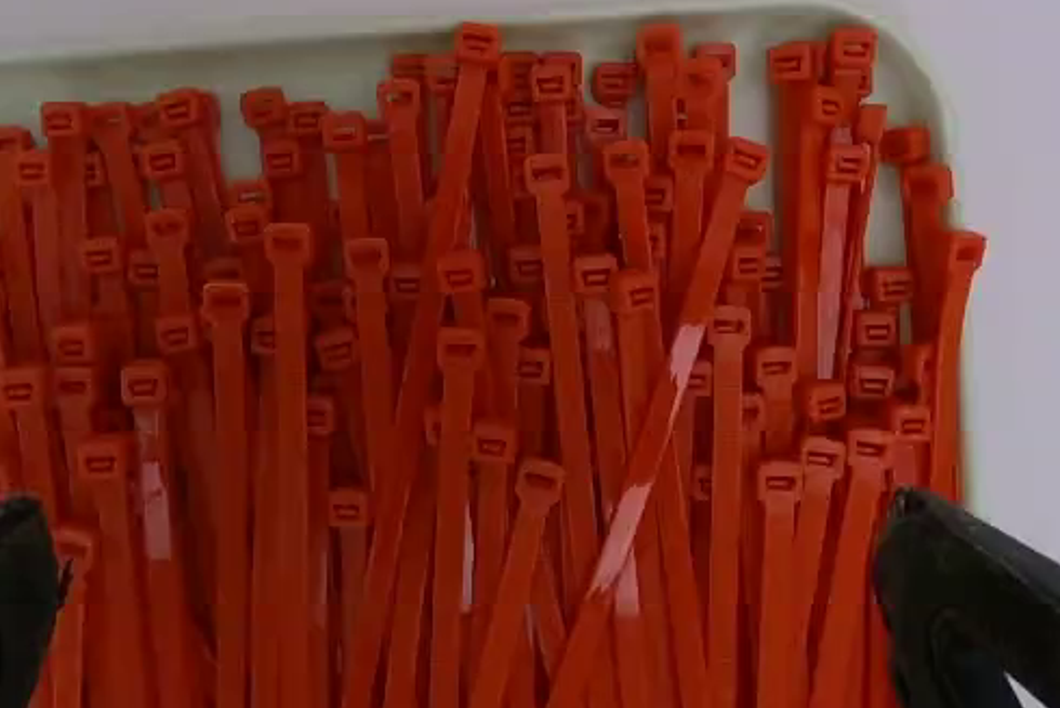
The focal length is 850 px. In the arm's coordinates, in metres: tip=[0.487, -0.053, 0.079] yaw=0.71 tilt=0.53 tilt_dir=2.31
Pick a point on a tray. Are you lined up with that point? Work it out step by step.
Tray: pixel (16, 92)
Spot straight below the gripper: (475, 429)
Gap right in the picture ≈ -0.104 m
Gap up in the picture ≈ 0.074 m
Picture right, in the arm's axes = (cos(yaw), sin(yaw)) = (cos(0.71), sin(0.71)) = (0.758, 0.652)
Picture up, in the arm's axes = (-sin(yaw), cos(yaw)) = (-0.652, 0.758)
Move = gap right × picture right + gap up × picture up = -0.104 × (0.758, 0.652) + 0.074 × (-0.652, 0.758) = (-0.127, -0.012) m
Target = tip + move = (0.487, -0.053) + (-0.127, -0.012) = (0.360, -0.065) m
Length of the move = √((-0.127)² + (-0.012)²) = 0.128 m
Lined up (within 0.02 m)? 0.128 ≥ 0.02, so no
